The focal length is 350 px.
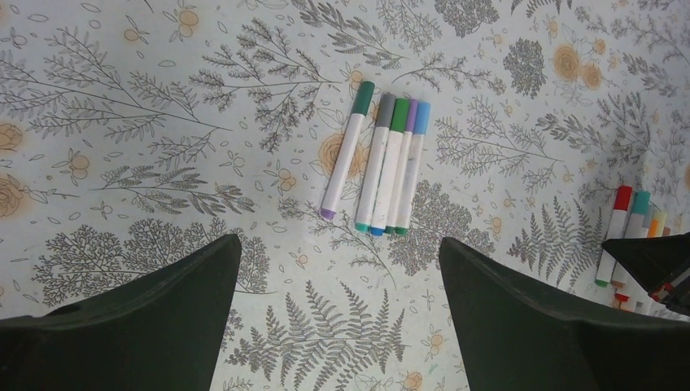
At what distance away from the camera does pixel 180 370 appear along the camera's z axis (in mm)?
96

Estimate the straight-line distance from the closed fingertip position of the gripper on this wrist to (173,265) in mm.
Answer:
66

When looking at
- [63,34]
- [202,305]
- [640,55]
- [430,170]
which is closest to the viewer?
[202,305]

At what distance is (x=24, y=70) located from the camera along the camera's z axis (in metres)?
0.230

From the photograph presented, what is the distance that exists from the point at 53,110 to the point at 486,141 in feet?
1.182

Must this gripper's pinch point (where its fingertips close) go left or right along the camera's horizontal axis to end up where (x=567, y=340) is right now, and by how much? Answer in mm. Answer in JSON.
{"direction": "right", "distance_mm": 44}

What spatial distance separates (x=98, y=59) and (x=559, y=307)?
0.303m

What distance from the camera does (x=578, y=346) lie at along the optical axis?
0.205 ft

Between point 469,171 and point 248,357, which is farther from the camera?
point 469,171

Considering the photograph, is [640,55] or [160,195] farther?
[640,55]

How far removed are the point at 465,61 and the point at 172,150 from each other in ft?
0.917

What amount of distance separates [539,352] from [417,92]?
285mm

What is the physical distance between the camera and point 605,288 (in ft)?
1.354

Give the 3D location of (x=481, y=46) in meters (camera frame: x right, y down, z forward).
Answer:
(0.135, -0.154, 0.350)

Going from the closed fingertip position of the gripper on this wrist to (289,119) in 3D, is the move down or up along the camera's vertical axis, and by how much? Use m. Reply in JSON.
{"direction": "up", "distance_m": 0.084}

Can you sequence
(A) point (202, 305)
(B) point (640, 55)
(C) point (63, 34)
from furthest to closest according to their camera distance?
(B) point (640, 55)
(C) point (63, 34)
(A) point (202, 305)

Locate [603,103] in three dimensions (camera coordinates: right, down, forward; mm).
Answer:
(302, -113, 408)

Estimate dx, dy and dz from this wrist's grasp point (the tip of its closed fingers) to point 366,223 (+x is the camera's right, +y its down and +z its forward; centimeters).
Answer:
(1.9, 0.2, 14.9)

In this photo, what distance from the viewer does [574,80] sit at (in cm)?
39.3

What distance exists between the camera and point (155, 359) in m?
0.083

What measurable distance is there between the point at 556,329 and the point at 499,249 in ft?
1.032

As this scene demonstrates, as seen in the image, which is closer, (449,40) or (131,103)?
(131,103)

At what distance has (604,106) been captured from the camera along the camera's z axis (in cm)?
40.9

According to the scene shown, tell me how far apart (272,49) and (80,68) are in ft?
0.444

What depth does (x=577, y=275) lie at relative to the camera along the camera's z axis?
1.303ft

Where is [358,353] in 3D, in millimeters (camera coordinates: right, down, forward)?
(10, 137, 310)

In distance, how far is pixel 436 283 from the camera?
0.335 meters
